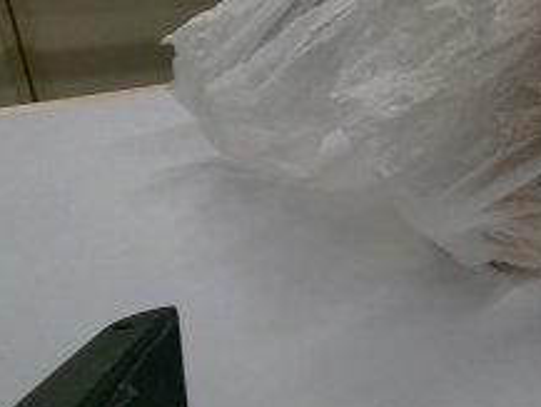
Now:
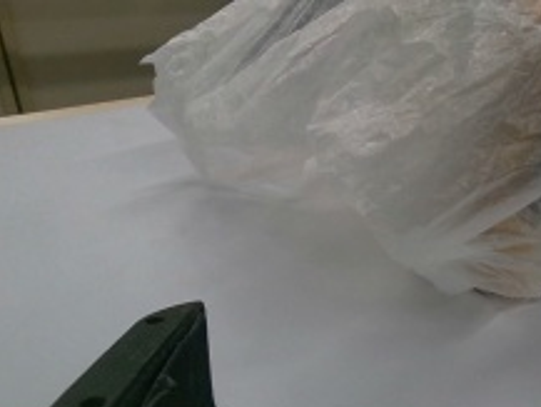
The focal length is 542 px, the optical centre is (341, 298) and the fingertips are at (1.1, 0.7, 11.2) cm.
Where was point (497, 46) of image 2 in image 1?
[517, 10]
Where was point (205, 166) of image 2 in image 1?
[226, 144]
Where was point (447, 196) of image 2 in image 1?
[468, 158]
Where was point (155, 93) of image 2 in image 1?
[175, 76]
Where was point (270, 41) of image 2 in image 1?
[290, 17]
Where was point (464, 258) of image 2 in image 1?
[483, 226]
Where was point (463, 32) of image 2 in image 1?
out of view
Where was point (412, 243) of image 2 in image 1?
[433, 207]
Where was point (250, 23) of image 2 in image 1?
[269, 3]
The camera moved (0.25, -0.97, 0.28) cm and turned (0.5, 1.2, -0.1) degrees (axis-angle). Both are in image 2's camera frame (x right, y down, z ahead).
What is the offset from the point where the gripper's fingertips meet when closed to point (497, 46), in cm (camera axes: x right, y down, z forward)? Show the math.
Same point in image 1: (517, 10)
Lens distortion: small
Corrected for the turn = (517, 10) rotated by (-0.5, -1.2, 0.1) degrees = (504, 18)
Disparity in y = 18 − 46 = -28 px
Pixels from centre = 18 − 298 = -280 px
Depth = (focal length × move down − pixels from centre × move ahead) / disparity = (542 × (-0.97) − (-280) × 0.28) / (-28) = (-525.74 − (-78.4)) / (-28) = -447.34 / (-28) = 16.0 cm
Right of the camera = (x − centre x) × depth / focal length = (497 − 341) × 16.0 / 542 = 4.6 cm
Down from the camera = (y − centre y) × depth / focal length = (46 − 298) × 16.0 / 542 = -7.4 cm
From the fingertips = (right, down, depth) − fingertips = (4.6, -7.4, 16.0) − (1.1, 0.7, 11.2) = (3.5, -8.1, 4.8) cm
Between the fingers? no
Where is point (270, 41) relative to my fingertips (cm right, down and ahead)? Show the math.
Same point in image 1: (290, 17)
Lens distortion: small
Corrected for the turn = (290, 17) rotated by (-0.5, -1.2, 0.1) degrees = (279, 22)
Disparity in y = 22 − 41 = -19 px
Pixels from centre = 22 − 298 = -276 px
Depth = (focal length × move down − pixels from centre × move ahead) / disparity = (542 × (-0.97) − (-276) × 0.28) / (-19) = (-525.74 − (-77.28)) / (-19) = -448.46 / (-19) = 23.6 cm
Right of the camera = (x − centre x) × depth / focal length = (270 − 341) × 23.6 / 542 = -3.1 cm
Down from the camera = (y − centre y) × depth / focal length = (41 − 298) × 23.6 / 542 = -11.2 cm
From the fingertips = (right, down, depth) − fingertips = (-3.1, -11.2, 23.6) − (1.1, 0.7, 11.2) = (-4.2, -11.9, 12.4) cm
Between the fingers? no
